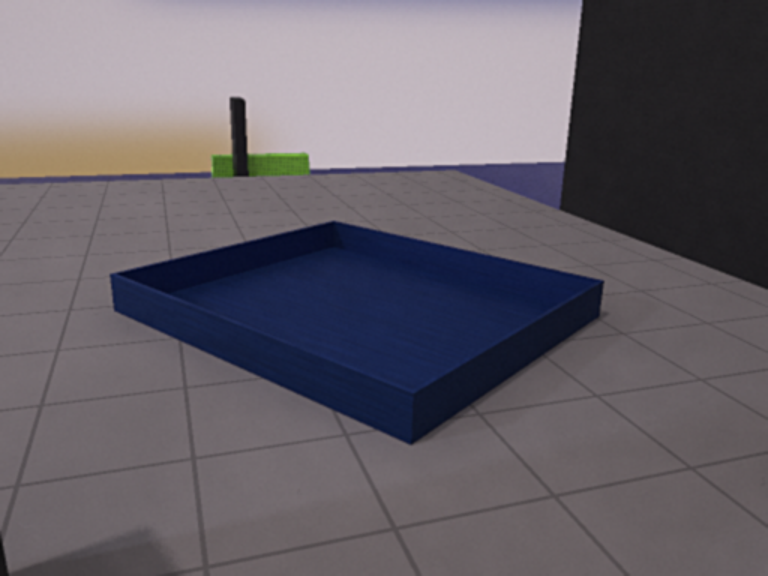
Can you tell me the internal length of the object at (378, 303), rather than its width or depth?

152 mm

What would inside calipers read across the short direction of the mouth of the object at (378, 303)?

130 mm

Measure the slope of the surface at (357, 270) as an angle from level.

0 deg

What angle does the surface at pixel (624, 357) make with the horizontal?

0 deg

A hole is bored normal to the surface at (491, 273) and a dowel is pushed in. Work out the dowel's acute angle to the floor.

0 deg

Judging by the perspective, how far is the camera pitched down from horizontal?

19 deg

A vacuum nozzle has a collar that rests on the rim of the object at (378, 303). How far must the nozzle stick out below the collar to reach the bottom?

15 mm

